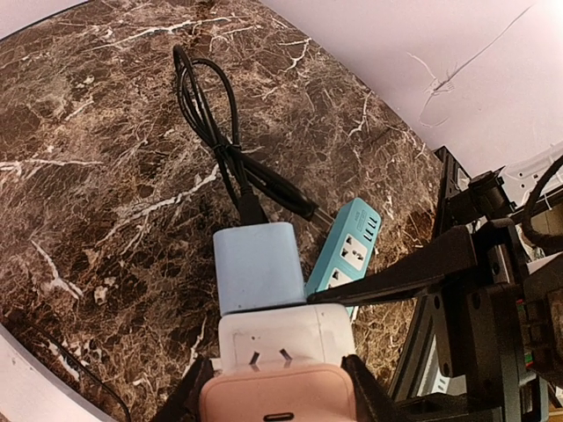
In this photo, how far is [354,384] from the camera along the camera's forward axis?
0.076m

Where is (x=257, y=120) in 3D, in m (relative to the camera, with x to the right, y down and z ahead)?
(-0.023, -0.123, 0.395)

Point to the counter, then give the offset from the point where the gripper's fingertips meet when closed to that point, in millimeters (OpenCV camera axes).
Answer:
(89, 176), offset (-187, -90, 169)

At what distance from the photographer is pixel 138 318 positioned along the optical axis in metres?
0.235

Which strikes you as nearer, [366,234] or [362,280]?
[362,280]

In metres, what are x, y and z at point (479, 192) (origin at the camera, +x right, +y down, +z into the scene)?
(0.365, -0.034, 0.450)

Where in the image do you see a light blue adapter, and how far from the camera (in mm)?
[257,265], 139 mm

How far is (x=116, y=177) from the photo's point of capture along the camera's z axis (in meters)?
0.275

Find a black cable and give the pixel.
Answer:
(215, 132)

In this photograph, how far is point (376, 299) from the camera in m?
0.144

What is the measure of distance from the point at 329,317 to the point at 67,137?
308 mm

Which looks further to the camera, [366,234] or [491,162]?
[491,162]

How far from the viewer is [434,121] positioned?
0.643 metres

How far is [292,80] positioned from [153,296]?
39.5 centimetres

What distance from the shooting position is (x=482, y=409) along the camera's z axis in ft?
0.275

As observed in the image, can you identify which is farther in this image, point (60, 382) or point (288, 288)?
point (60, 382)

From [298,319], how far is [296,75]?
1.508 ft

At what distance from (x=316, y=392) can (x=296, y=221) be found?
28.8 centimetres

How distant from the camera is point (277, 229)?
14.8 centimetres

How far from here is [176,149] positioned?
0.321m
